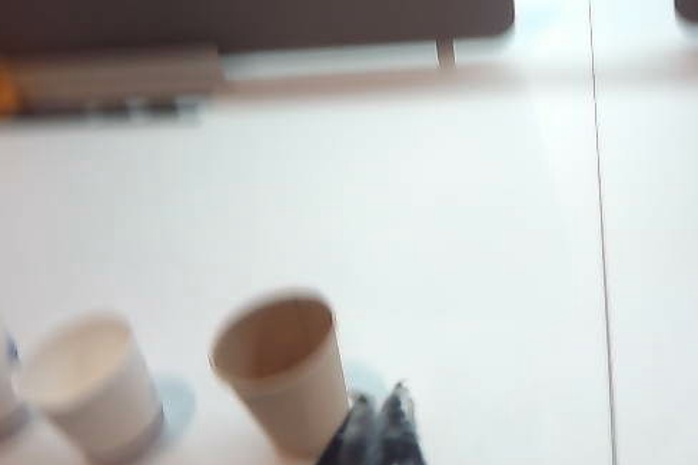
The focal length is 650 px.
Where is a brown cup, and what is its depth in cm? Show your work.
Location: (273, 352)
Edges: (246, 308), (341, 422)
Size in pixels = √((341 − 246)² + (422 − 308)²) = 148 px
Physical size ≈ 9.6 cm
Depth = focal length × physical size / size in pixels = 650 × 9.6 / 148 = 42.2 cm
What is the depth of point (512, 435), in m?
0.414
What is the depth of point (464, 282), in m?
0.533
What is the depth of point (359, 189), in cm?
66.8
